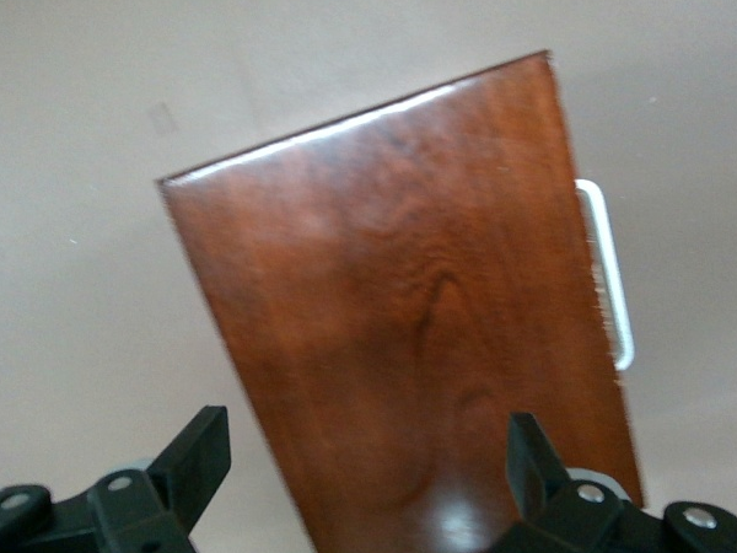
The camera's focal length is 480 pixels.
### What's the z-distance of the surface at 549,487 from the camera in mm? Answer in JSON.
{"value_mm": 112}

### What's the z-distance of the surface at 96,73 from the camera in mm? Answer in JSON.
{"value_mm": 475}

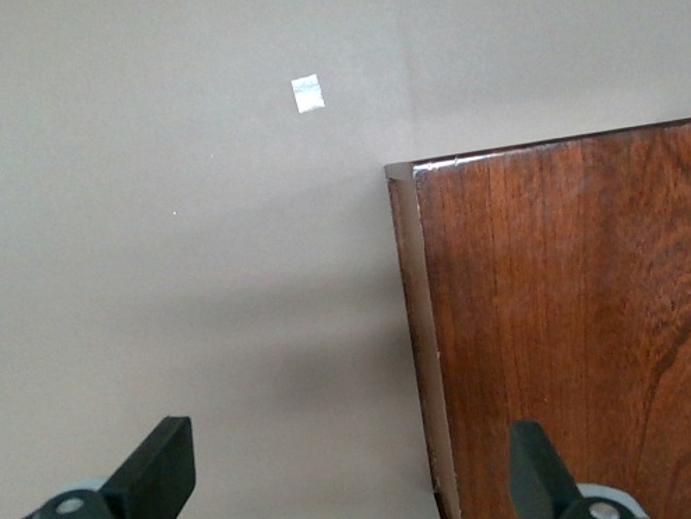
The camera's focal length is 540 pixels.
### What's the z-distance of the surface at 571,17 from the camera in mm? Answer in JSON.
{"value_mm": 484}

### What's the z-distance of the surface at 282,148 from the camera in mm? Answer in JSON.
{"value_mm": 498}

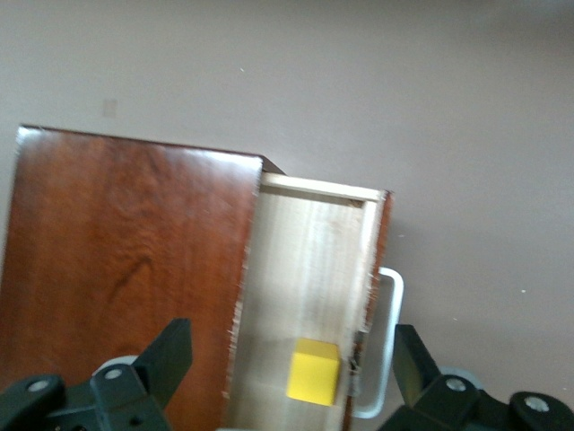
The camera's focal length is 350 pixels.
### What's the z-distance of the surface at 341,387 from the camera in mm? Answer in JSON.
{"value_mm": 352}

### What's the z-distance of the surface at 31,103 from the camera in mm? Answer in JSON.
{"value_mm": 584}

